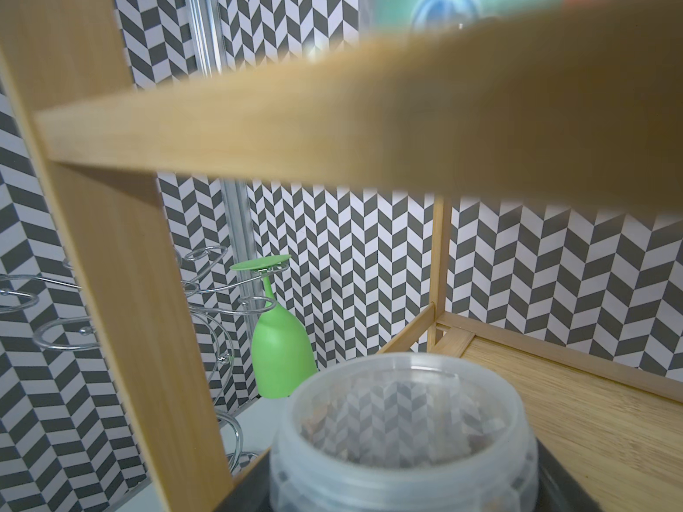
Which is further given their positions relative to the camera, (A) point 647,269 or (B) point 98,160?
(A) point 647,269

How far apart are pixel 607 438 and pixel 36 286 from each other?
0.616 m

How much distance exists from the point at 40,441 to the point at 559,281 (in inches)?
27.98

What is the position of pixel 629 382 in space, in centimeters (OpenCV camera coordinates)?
(20.0, 8.2, 17.4)

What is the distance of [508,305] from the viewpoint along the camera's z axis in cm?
36.3

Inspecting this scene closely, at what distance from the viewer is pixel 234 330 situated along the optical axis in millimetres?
650

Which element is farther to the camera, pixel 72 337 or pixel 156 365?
pixel 72 337

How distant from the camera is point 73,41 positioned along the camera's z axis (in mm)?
81

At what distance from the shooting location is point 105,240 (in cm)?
8.8

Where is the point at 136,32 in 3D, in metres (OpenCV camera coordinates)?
(-0.289, -0.298, 0.479)

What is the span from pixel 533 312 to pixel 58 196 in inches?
16.53

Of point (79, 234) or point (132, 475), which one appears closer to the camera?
point (79, 234)

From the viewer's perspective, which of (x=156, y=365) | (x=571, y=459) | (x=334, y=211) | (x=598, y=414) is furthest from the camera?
(x=334, y=211)

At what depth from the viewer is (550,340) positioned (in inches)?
13.51

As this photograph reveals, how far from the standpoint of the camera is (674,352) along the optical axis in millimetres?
266

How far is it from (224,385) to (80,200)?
0.654m

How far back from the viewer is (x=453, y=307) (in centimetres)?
41.1

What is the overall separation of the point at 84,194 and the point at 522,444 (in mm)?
120

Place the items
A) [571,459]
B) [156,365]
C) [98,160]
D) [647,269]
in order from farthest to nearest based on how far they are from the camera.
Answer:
[647,269] > [571,459] > [156,365] > [98,160]

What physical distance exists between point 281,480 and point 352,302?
0.448 meters

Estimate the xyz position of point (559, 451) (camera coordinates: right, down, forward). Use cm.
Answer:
(11.9, 10.0, 14.2)

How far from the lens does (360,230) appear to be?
450 mm

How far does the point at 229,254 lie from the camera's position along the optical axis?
0.619 meters
